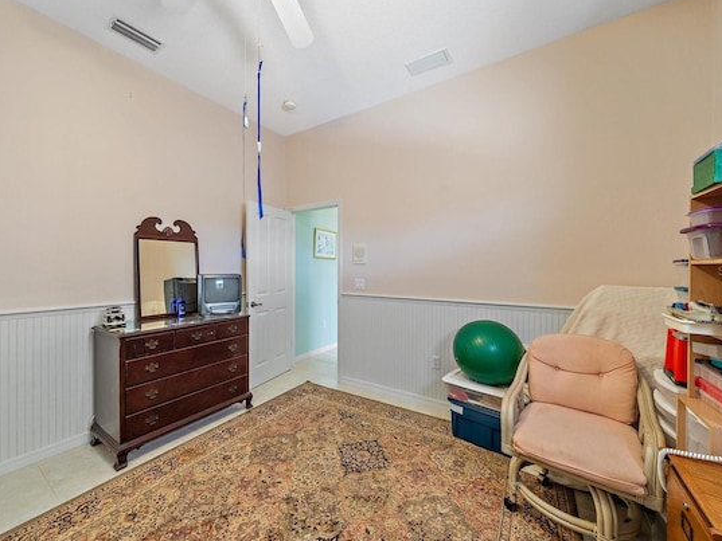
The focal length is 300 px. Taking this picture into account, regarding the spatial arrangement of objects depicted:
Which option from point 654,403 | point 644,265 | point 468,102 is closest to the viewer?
point 654,403

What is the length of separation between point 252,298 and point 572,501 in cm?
301

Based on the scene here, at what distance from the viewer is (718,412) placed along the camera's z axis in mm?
1211

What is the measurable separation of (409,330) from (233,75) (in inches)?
118

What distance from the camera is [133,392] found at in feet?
6.47

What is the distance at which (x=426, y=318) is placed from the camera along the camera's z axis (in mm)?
3067

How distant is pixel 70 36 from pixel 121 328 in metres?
2.21

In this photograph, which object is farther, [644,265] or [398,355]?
[398,355]

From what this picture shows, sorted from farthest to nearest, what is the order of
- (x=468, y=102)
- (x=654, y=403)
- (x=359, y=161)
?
1. (x=359, y=161)
2. (x=468, y=102)
3. (x=654, y=403)

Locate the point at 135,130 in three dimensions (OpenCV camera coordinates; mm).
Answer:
(-1971, -1212, 2455)

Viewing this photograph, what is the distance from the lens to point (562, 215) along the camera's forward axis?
2515 millimetres

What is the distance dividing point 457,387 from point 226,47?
329 cm

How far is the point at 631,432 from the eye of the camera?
1.62 m

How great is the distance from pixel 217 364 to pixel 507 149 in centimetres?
314

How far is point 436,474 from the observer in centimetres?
198

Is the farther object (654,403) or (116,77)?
(116,77)

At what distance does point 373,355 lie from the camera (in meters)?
3.36

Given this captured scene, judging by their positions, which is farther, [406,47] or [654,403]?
[406,47]

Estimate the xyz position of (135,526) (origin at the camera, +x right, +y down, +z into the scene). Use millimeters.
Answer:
(-1166, 1316, 1452)

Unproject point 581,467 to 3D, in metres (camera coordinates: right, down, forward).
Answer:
(0.96, 0.87, 1.41)

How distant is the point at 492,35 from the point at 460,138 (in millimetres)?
770

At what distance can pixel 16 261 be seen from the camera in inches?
73.2

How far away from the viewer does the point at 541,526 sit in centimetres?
161
